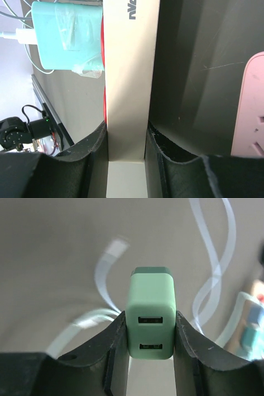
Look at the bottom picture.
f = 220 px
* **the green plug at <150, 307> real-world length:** 54 millimeters
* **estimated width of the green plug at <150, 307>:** 25 millimeters
